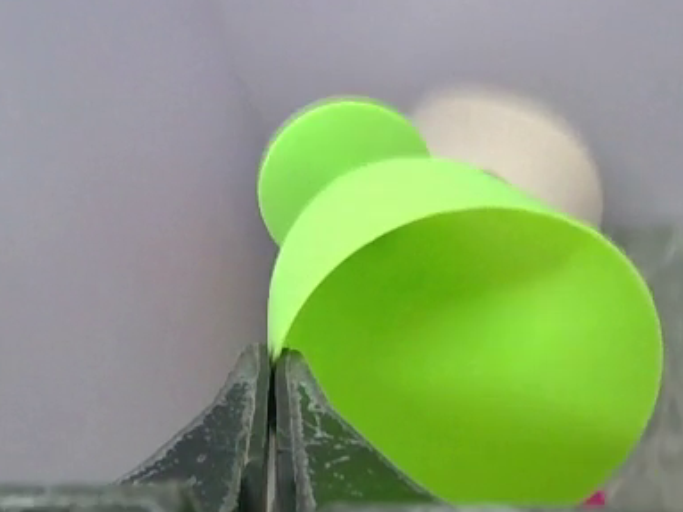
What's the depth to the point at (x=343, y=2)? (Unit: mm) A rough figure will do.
689

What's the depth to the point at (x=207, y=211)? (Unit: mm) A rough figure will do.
665

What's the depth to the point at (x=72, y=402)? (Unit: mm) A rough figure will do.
449

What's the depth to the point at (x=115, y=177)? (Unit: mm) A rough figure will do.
516

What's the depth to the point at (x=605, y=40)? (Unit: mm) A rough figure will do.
691

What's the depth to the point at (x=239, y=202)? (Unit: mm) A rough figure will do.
739

